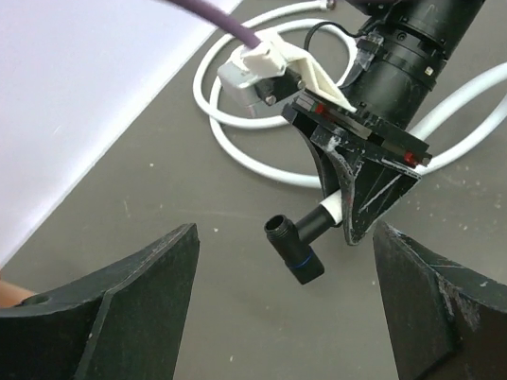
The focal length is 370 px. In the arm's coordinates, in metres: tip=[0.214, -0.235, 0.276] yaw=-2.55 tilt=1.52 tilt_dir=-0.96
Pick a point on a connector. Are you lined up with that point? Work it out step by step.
Connector: at (294, 246)
Where the gripper would land if lowered vertically: (374, 361)
Error right in the image ≈ -0.034 m
Error up in the image ≈ 0.059 m
Image right, in the arm's axes = (cos(yaw), sin(yaw)) = (cos(-2.55), sin(-2.55)) = (-0.830, -0.558)
Image up, in the arm's axes = (-sin(yaw), cos(yaw)) = (0.558, -0.830)
Move = error right × image right + error up × image up = -0.034 × (-0.830, -0.558) + 0.059 × (0.558, -0.830) = (0.061, -0.030) m
Target = tip + move = (0.214, -0.235) + (0.061, -0.030) = (0.275, -0.265) m
Distance to move = √(0.061² + (-0.030)²) = 0.068 m
Lined up (within 0.02 m)? 0.068 ≥ 0.02, so no
